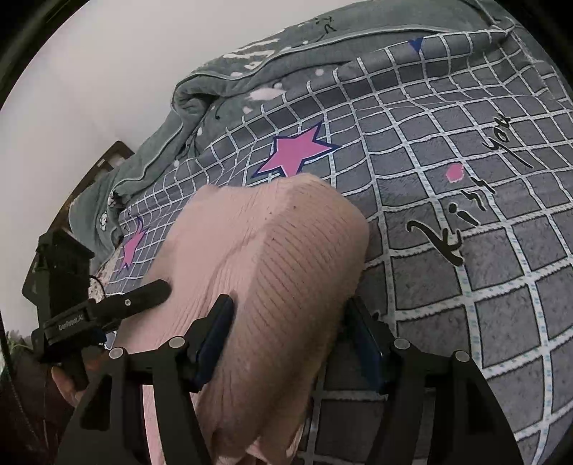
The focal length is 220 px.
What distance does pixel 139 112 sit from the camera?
2.438ft

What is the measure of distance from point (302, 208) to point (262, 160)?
0.22 meters

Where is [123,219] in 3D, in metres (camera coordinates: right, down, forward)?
(-0.497, -0.073, 0.513)

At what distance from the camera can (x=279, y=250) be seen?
0.10 metres

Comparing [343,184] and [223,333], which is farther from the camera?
[343,184]

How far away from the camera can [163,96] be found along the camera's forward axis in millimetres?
685

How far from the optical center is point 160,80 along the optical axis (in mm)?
614

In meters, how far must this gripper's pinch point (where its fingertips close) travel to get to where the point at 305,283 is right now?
0.04

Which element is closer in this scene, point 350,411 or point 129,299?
point 350,411

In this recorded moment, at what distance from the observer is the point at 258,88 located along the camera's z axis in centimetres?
32.0

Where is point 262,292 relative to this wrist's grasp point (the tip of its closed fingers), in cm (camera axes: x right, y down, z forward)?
(-1.4, -1.5, -3.3)

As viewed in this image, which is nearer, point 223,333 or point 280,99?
point 223,333

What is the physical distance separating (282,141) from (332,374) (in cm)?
30.3

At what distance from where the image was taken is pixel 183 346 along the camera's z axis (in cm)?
7.1

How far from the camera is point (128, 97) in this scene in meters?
0.66

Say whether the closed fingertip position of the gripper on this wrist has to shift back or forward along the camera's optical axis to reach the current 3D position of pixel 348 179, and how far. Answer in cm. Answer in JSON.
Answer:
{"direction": "forward", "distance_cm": 6.3}

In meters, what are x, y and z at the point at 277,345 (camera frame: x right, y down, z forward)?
(-0.006, 0.043, 0.088)

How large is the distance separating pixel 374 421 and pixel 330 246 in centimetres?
8.9

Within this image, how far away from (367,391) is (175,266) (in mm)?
174

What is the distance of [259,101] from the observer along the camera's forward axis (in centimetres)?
32.1

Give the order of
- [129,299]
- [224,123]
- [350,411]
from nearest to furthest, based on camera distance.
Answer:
[350,411] → [129,299] → [224,123]

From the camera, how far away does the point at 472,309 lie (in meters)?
0.08

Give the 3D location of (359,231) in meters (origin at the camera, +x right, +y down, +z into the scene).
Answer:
(0.038, -0.007, 0.118)

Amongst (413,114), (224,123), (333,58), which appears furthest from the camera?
(224,123)

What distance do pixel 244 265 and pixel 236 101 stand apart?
0.37 meters

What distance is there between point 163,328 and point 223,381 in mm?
93

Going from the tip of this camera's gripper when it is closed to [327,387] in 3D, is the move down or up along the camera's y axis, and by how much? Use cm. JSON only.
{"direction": "down", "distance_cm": 3.9}
